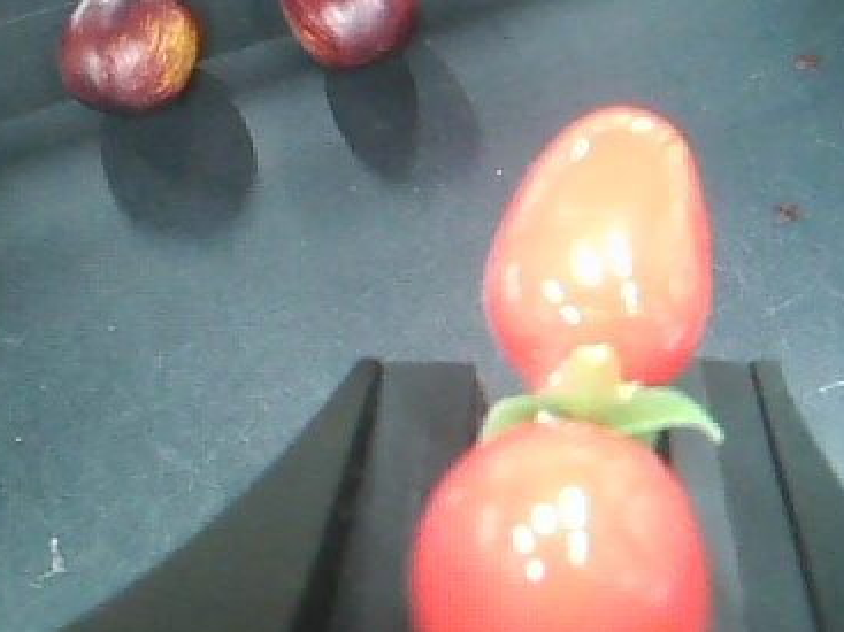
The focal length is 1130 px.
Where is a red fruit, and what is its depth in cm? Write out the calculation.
Position in the image: (557, 568)
Edge pixels: (410, 586), (709, 586)
Size in the image = 709 − 410 = 299 px
Real size ≈ 2.1 cm
Depth = focal length × real size / size in the image = 1130 × 2.1 / 299 = 7.9 cm
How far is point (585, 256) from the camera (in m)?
0.113
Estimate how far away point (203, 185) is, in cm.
53.3
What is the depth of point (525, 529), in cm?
7.8
